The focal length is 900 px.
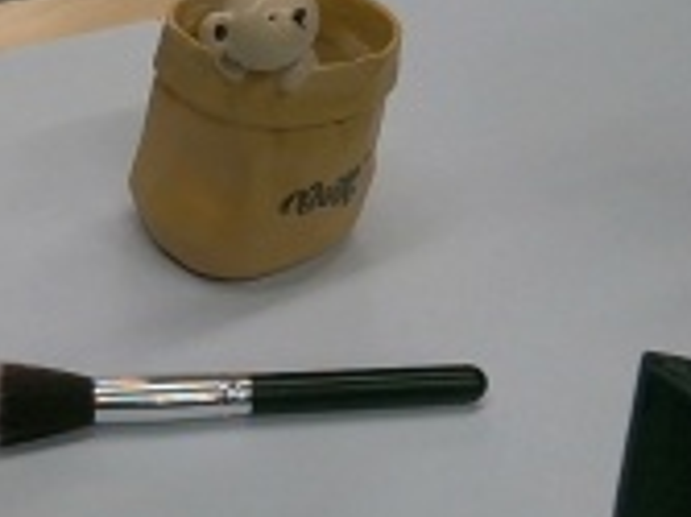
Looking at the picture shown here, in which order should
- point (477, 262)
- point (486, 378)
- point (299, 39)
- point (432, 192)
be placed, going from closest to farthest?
point (299, 39) < point (486, 378) < point (477, 262) < point (432, 192)

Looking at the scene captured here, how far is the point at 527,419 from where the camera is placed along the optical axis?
286 millimetres

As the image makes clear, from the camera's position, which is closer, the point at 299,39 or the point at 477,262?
the point at 299,39

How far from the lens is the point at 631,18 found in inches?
22.06

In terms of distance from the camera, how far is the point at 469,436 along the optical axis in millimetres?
275

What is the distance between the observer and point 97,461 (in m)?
0.237

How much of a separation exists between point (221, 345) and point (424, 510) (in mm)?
80

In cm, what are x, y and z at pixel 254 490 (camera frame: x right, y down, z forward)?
(-2.5, 6.3, 24.1)

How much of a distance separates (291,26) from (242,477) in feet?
0.404

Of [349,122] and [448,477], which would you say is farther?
[349,122]

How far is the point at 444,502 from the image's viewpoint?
0.827 feet

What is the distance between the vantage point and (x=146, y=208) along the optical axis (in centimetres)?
30.2

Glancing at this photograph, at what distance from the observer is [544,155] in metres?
0.418

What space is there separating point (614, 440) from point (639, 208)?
13.7 cm

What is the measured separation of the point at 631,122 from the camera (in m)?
0.458

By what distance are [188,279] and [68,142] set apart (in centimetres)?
9.8

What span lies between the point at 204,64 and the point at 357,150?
63mm

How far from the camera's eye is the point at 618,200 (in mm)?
399

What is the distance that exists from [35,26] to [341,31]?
0.232m

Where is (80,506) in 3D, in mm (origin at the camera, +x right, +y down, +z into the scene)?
(-69, 65, 223)

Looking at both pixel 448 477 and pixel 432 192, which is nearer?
pixel 448 477

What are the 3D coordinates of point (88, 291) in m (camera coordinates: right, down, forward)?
(-0.085, 0.011, 0.291)

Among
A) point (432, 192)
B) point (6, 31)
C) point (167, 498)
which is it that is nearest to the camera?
point (167, 498)
